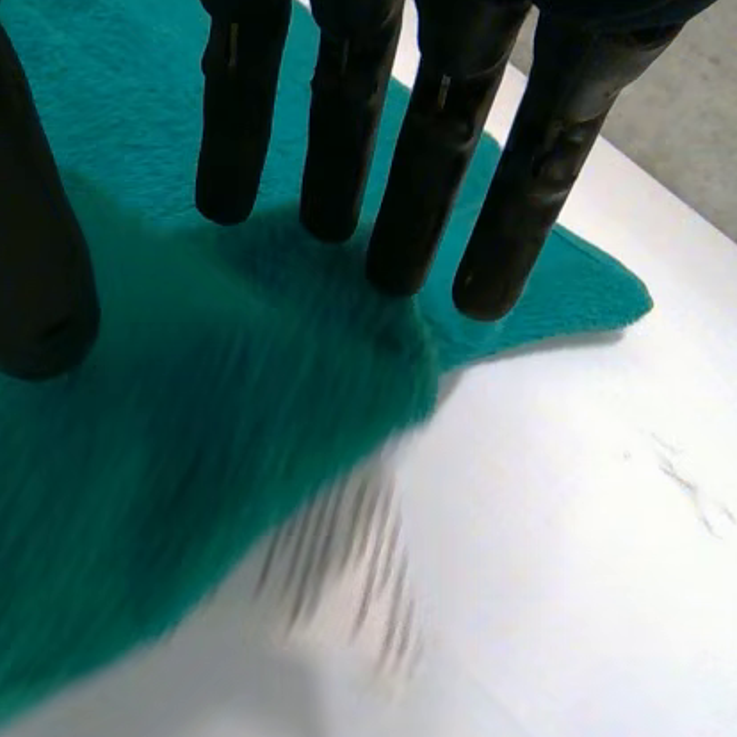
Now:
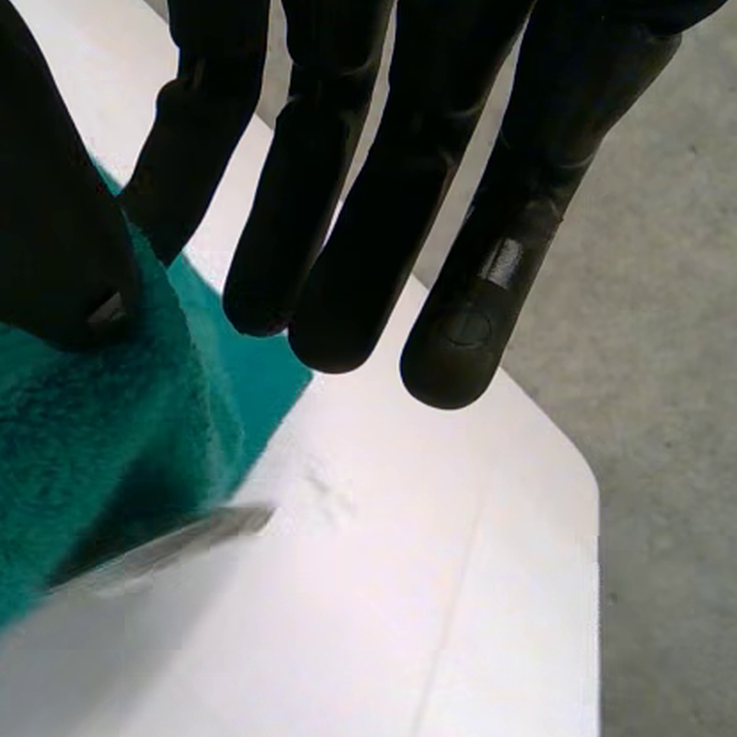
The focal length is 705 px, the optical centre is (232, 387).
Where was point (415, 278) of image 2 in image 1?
[707, 222]
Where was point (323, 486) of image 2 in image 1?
[691, 488]
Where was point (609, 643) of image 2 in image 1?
out of view
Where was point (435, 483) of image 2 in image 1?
out of view
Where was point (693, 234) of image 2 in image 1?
out of view
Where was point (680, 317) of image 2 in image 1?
out of view
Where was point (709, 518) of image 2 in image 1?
out of view
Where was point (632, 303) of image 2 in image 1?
out of view
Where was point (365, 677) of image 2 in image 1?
out of view
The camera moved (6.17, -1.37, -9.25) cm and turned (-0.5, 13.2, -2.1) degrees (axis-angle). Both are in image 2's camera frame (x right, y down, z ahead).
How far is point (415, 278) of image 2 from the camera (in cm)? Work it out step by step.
In image 1: (707, 222)
Lens distortion: too large to triangulate
Estimated depth ≈ 72.7 cm
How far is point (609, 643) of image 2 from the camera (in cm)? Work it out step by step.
In image 1: out of view, so can't triangulate
Estimated depth ≈ 79.8 cm
